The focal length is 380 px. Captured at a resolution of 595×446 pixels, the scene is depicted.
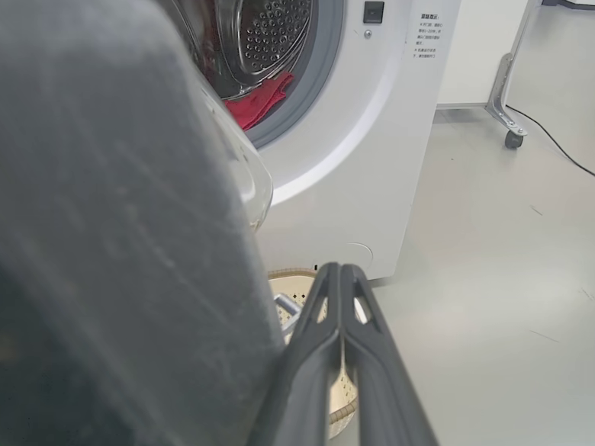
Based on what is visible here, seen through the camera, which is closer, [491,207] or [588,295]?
[588,295]

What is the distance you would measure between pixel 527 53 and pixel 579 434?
1714 mm

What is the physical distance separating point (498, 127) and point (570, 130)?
0.237 metres

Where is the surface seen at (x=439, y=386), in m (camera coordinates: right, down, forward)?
(0.204, 0.235, 0.524)

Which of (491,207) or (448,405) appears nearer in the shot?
(448,405)

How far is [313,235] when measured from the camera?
53.4 cm

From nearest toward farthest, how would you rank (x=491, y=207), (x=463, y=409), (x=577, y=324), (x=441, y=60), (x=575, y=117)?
(x=441, y=60) → (x=463, y=409) → (x=577, y=324) → (x=491, y=207) → (x=575, y=117)

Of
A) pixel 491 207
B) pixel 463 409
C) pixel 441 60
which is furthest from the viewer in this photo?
pixel 491 207

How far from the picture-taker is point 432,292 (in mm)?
643

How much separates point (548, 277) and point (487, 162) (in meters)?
0.391

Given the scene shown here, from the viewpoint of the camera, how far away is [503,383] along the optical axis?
0.523 metres

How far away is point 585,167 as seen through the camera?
0.932m

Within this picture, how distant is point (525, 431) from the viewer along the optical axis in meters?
0.475

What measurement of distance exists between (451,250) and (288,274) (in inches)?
14.86

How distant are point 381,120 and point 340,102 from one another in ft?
0.174

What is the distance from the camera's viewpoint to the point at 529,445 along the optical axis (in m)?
0.463

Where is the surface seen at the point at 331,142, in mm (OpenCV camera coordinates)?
(42, -97, 442)

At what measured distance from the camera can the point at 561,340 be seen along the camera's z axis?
569mm

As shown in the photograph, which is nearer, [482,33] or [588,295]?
[588,295]

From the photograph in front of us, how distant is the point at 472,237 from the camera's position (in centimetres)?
74.3

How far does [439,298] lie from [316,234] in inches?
10.51

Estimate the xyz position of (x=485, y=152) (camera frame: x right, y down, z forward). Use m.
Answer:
(0.524, -0.194, 0.979)

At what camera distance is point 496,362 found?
0.546 metres
